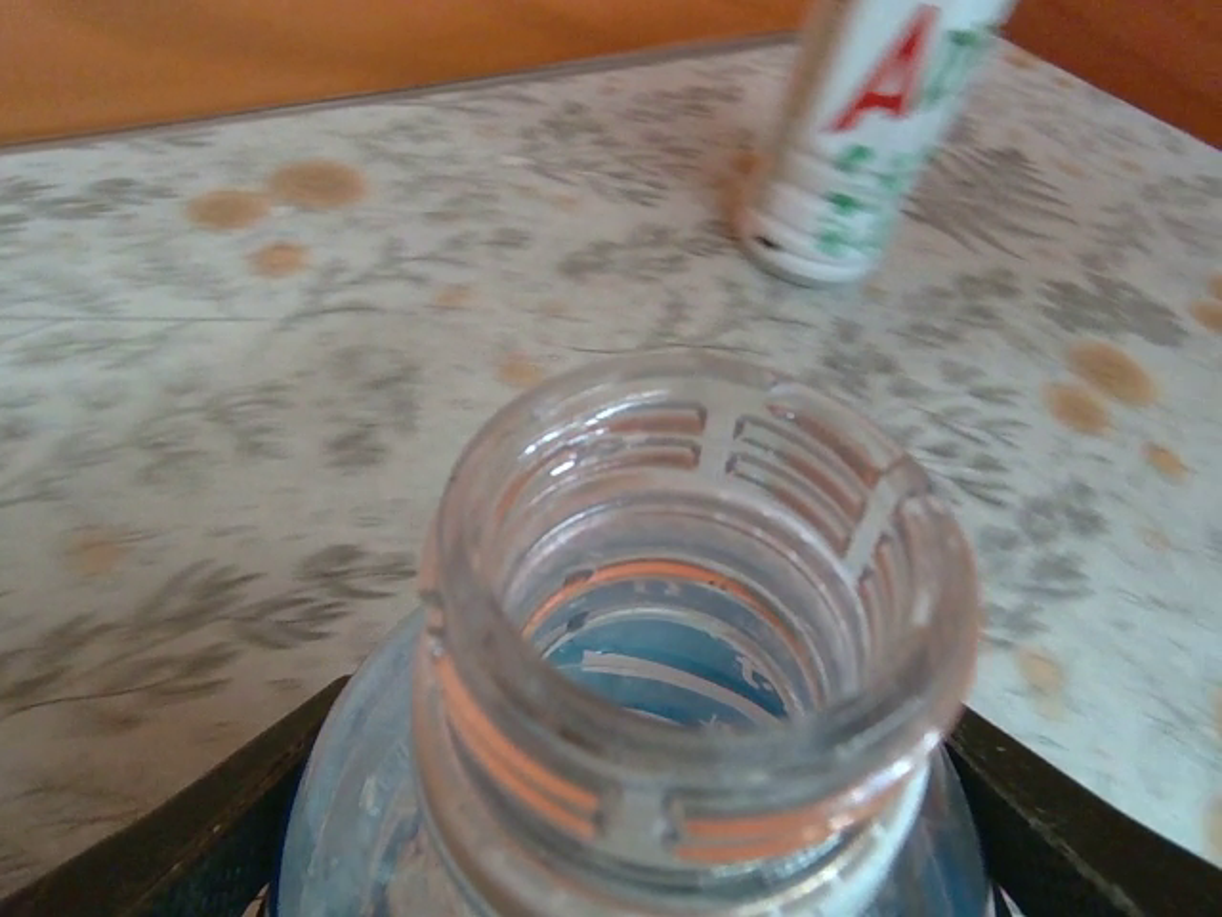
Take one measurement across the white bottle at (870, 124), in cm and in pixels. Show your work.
Physical span ≈ 6.1 cm
Edges: (790, 82), (929, 155)
Span in the image = √((929 − 790)² + (155 − 82)²) = 157 px
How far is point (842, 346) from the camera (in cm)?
31.1
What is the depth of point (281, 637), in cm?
19.0
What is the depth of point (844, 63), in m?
0.268
